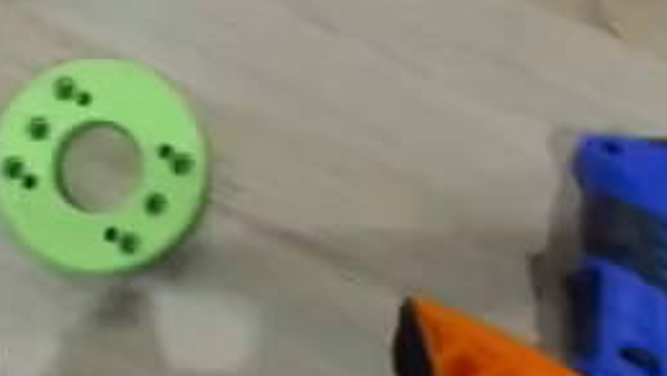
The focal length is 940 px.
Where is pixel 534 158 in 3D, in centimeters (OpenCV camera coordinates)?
(8.3, -1.2, 42.6)

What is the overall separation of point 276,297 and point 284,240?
2.5 centimetres

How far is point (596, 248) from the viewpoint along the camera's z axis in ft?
1.307

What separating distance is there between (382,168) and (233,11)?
0.093 m

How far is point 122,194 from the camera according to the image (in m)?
0.391

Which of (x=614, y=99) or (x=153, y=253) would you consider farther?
(x=614, y=99)

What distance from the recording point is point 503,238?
0.421 metres

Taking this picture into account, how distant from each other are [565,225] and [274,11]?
6.07 inches

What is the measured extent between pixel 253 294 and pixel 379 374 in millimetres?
64

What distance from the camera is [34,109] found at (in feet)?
1.224

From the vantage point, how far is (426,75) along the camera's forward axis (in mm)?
421

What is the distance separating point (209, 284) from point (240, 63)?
9.6cm

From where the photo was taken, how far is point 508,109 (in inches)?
16.77

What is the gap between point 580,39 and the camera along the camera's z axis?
17.07 inches

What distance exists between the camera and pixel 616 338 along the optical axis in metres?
0.387

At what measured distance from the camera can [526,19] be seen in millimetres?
431

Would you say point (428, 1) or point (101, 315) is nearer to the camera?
point (101, 315)

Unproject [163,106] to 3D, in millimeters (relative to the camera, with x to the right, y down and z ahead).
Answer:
(-69, -33, 382)

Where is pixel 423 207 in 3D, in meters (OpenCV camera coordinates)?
(0.037, 0.009, 0.417)

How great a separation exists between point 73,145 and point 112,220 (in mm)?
41

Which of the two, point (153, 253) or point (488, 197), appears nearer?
point (153, 253)
